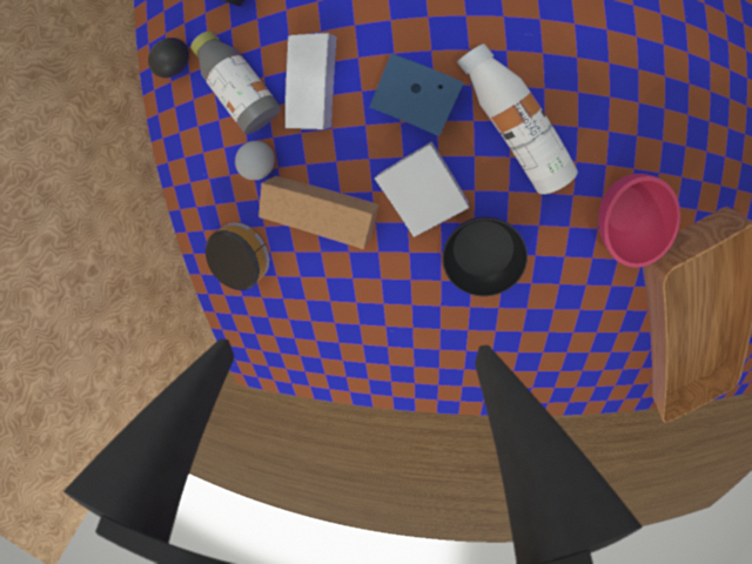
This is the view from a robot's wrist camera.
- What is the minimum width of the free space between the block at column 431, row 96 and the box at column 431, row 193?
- around 0.5 in
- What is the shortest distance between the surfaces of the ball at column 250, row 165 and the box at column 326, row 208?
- around 0.2 in
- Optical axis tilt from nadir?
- around 33 degrees
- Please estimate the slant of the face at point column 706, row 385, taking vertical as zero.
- around 0 degrees
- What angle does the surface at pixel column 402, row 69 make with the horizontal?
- around 0 degrees
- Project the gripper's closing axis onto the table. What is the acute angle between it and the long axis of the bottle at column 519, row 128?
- around 50 degrees
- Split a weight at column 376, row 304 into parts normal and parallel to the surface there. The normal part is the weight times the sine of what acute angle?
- around 90 degrees
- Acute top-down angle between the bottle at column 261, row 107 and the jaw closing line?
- around 54 degrees
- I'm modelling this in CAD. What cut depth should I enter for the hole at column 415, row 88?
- around 0.3 in
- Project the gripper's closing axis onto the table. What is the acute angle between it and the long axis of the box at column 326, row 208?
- around 13 degrees
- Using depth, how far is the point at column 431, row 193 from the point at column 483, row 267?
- around 4.0 in
